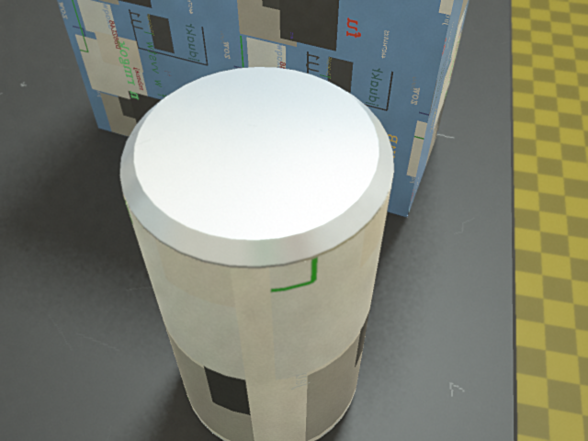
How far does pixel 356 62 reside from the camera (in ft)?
0.786

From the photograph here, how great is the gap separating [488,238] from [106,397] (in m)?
0.176

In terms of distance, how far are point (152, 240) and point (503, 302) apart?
0.572 ft

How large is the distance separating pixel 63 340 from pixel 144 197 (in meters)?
0.138

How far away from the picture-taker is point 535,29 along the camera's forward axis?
4.772 feet

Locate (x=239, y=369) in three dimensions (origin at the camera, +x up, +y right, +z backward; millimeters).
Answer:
(-41, -15, -173)

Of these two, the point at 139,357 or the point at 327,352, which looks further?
the point at 139,357

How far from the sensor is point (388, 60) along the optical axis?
23.3 cm

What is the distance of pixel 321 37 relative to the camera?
0.237 meters

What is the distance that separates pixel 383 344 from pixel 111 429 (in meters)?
0.108

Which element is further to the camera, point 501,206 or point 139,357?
point 501,206

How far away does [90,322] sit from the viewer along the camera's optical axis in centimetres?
26.0

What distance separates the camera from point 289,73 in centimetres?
16.8

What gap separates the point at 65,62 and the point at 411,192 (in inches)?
8.61

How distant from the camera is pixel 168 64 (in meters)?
0.278

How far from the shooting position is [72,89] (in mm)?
353

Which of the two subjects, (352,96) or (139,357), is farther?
(139,357)

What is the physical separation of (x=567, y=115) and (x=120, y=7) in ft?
3.900

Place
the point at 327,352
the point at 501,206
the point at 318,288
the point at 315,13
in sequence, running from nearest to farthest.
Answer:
the point at 318,288 < the point at 327,352 < the point at 315,13 < the point at 501,206

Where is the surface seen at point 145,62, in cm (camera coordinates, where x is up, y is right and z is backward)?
(7.0, -6.6, -28.2)

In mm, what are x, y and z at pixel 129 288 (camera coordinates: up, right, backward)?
(-29, -70, -270)

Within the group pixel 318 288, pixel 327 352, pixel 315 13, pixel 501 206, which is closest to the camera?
pixel 318 288

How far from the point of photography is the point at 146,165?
0.147 meters
